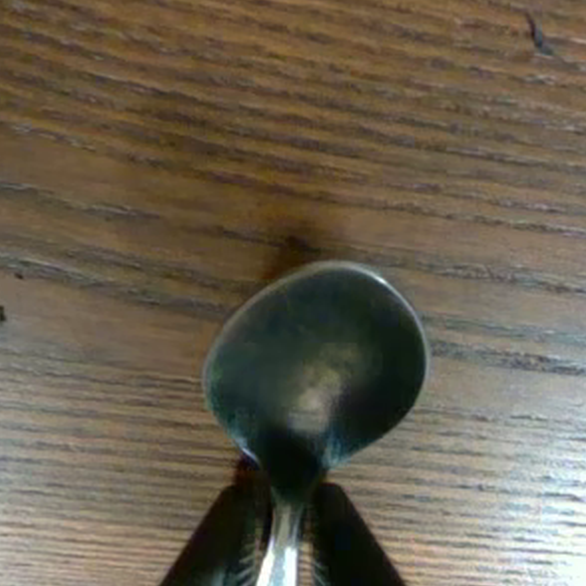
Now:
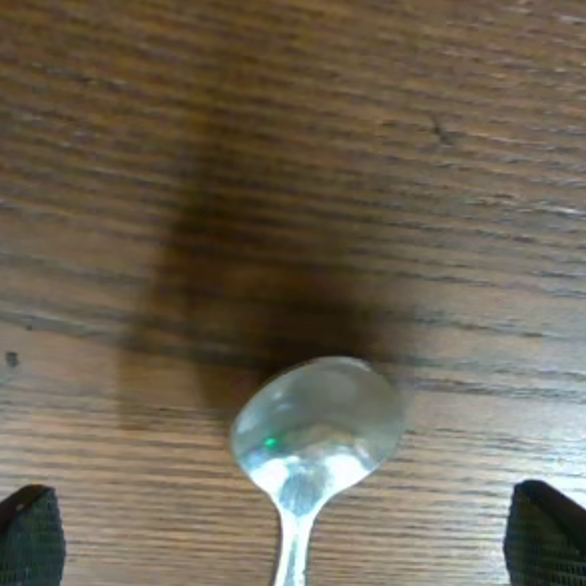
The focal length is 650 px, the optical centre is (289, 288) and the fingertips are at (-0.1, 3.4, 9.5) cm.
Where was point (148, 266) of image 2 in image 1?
[166, 200]
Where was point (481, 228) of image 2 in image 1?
[581, 163]
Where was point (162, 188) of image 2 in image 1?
[184, 100]
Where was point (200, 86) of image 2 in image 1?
out of view
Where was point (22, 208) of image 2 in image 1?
[11, 122]
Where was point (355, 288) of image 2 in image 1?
[422, 234]
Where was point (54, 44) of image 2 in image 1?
out of view
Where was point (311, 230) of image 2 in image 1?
[369, 159]
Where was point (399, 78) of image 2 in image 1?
out of view
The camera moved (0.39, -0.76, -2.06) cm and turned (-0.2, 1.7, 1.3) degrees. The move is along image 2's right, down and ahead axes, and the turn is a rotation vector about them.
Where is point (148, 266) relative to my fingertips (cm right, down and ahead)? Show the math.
Same point in image 1: (166, 200)
Lens distortion: small
Corrected for the turn = (166, 200) rotated by (0.2, -1.7, -1.3) degrees = (144, 200)
Shift in y = 200 - 266 = -66 px
Pixels from centre = 200 - 288 = -88 px
Depth = (focal length * move down - pixels from centre * move ahead) / shift = (650 * (-0.76) - (-88) * (-2.06)) / (-66) = (-494 - 181.28) / (-66) = -675.28 / (-66) = 10.2 cm
Right of the camera = (x - centre x) * depth / focal length = (148 - 289) * 10.2 / 650 = -2.2 cm
Down from the camera = (y - centre y) * depth / focal length = (266 - 288) * 10.2 / 650 = -0.3 cm
Offset = (right, down, depth) - fingertips = (-2.2, -0.3, 10.2) - (-0.1, 3.4, 9.5) = (-2.1, -3.7, 0.7) cm
Between the fingers? no
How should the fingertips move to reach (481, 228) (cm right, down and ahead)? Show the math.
Same point in image 1: (581, 163)
Lens distortion: small
Corrected for the turn = (581, 163) rotated by (0.2, -1.7, -1.3) degrees = (555, 156)
Shift in x = 555 - 481 = 74 px
Pixels from centre = 555 - 289 = 266 px
Depth = (focal length * move right - pixels from centre * move ahead) / shift = (650 * 0.39 - 266 * (-2.06)) / 74 = (253.5 - (-547.96)) / 74 = 801.46 / 74 = 10.8 cm
Right of the camera = (x - centre x) * depth / focal length = (481 - 289) * 10.8 / 650 = 3.2 cm
Down from the camera = (y - centre y) * depth / focal length = (228 - 288) * 10.8 / 650 = -1.0 cm
Offset = (right, down, depth) - fingertips = (3.2, -1.0, 10.8) - (-0.1, 3.4, 9.5) = (3.3, -4.4, 1.3) cm
Between the fingers? no
